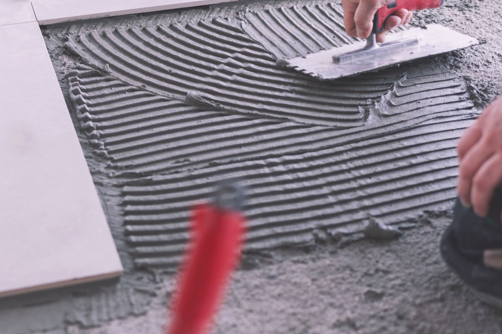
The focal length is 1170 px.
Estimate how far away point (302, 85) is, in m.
1.725
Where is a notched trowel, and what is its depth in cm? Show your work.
Position in the image: (394, 45)
Edge pixels: (305, 73), (471, 36)
Apparent size = √((471 - 305)² + (73 - 36)²) = 170 px
Actual size ≈ 25.4 cm
Depth = focal length · actual size / apparent size = 1170 · 25.4 / 170 = 174.8 cm
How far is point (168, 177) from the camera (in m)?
1.547
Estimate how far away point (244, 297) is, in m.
1.394
